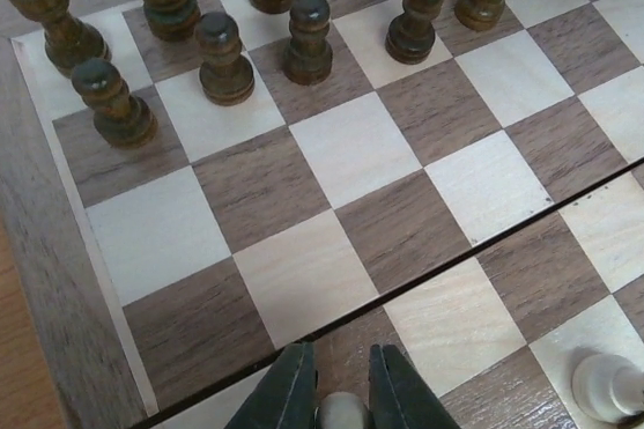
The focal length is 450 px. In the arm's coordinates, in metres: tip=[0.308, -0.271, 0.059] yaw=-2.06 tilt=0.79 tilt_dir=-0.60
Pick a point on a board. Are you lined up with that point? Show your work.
Board: at (281, 213)
Going straight down, the gripper lands at: (334, 373)
Error right in the picture ≈ -0.015 m
Error up in the picture ≈ 0.043 m
Picture right, in the arm's axes = (cos(yaw), sin(yaw)) = (cos(-2.06), sin(-2.06)) = (-0.470, -0.883)
Picture up, in the arm's axes = (-sin(yaw), cos(yaw)) = (0.883, -0.470)
Move = error right * picture right + error up * picture up = -0.015 * (-0.470, -0.883) + 0.043 * (0.883, -0.470) = (0.045, -0.007) m
Goal = tip + move = (0.308, -0.271) + (0.045, -0.007) = (0.353, -0.278) m
Length of the move = sqrt(0.045^2 + (-0.007)^2) = 0.046 m
Lined up (within 0.02 m)? 0.046 >= 0.02, so no
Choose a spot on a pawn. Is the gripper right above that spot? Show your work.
Pawn: at (409, 39)
Going straight down, the gripper lands at: (334, 373)
Error right in the picture ≈ 0.023 m
Error up in the picture ≈ 0.098 m
Picture right, in the arm's axes = (cos(yaw), sin(yaw)) = (cos(-2.06), sin(-2.06)) = (-0.470, -0.883)
Picture up, in the arm's axes = (-sin(yaw), cos(yaw)) = (0.883, -0.470)
Move = error right * picture right + error up * picture up = 0.023 * (-0.470, -0.883) + 0.098 * (0.883, -0.470) = (0.076, -0.066) m
Goal = tip + move = (0.308, -0.271) + (0.076, -0.066) = (0.384, -0.337) m
Length of the move = sqrt(0.076^2 + (-0.066)^2) = 0.101 m
Lined up (within 0.02 m)? 0.101 >= 0.02, so no
